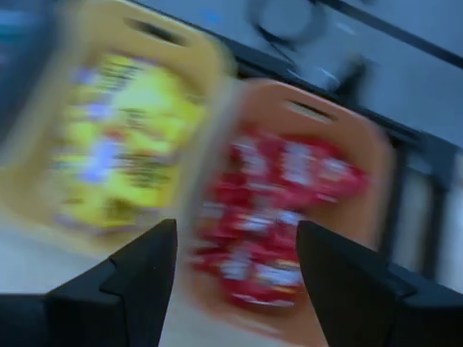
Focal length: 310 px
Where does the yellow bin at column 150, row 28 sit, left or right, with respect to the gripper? Left
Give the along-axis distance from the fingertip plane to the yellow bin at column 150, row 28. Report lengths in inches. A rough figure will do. ~9 in
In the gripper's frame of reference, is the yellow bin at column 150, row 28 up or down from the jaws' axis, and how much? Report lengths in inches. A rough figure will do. Up 3 in
